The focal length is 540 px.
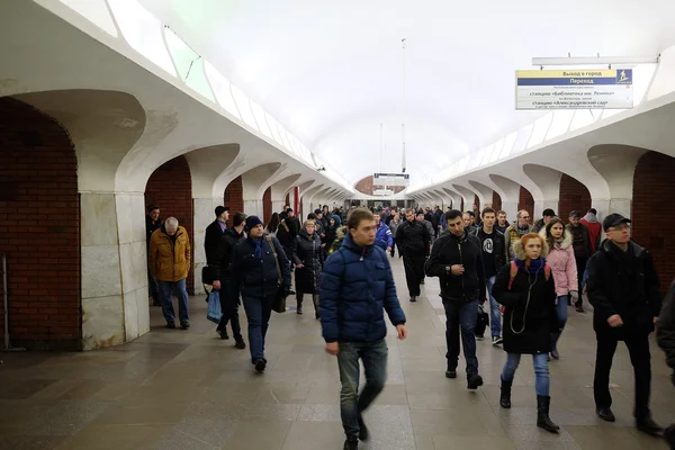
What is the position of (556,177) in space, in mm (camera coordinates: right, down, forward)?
(5885, -1286, 14555)

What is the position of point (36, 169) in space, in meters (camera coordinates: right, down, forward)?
(-3.41, -0.63, 6.14)

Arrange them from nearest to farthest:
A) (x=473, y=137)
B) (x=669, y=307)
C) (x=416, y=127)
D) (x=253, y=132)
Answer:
1. (x=669, y=307)
2. (x=253, y=132)
3. (x=473, y=137)
4. (x=416, y=127)

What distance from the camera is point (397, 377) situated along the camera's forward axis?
523 cm

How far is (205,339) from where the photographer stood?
682 centimetres

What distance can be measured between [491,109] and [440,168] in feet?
65.5

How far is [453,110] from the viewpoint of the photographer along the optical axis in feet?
61.0

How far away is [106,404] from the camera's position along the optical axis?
4.54 m

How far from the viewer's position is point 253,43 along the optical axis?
9.53 meters

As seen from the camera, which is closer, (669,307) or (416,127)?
(669,307)

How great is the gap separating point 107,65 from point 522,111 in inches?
461

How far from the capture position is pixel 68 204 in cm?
622

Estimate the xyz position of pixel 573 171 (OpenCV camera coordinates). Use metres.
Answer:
(5.09, -1.15, 11.69)

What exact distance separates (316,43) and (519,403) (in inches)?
335

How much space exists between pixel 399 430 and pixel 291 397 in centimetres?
111

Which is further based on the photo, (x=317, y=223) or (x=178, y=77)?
(x=317, y=223)

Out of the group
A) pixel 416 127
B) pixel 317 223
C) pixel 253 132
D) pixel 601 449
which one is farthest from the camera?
pixel 416 127

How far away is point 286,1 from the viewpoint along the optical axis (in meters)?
8.73

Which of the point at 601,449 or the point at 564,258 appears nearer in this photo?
the point at 601,449

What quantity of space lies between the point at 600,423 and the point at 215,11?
6998mm

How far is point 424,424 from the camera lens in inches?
160

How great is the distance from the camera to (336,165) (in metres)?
37.7

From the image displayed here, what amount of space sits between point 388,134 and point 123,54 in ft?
82.8
